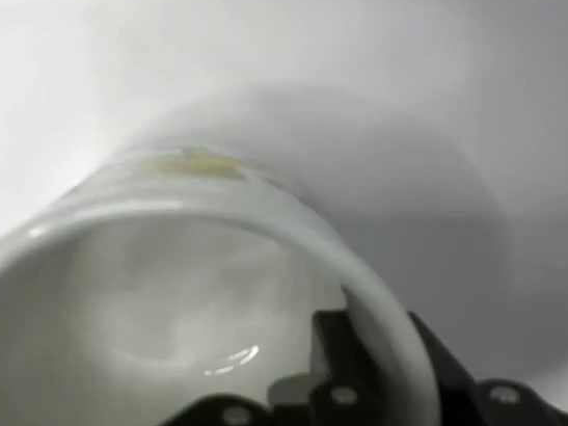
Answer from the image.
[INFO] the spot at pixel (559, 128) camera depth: 0.218 meters
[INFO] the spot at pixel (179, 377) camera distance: 0.204 meters
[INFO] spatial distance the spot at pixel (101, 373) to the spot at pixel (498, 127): 0.126 meters
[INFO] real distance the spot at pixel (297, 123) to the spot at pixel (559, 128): 0.073 meters
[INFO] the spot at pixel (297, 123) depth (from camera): 0.207 meters
